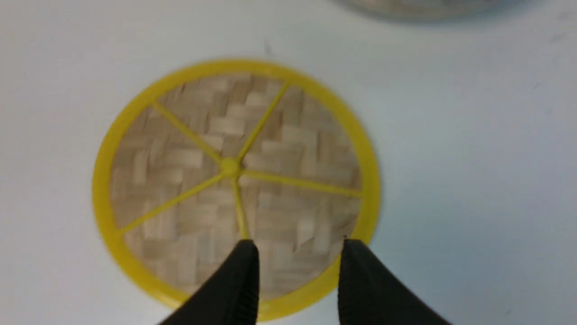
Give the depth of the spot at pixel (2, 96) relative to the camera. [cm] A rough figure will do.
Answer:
34
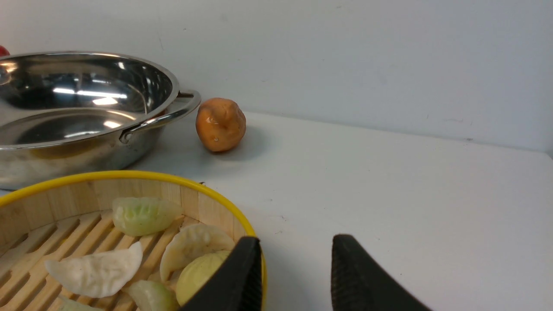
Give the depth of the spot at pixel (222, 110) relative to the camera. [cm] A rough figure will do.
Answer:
46
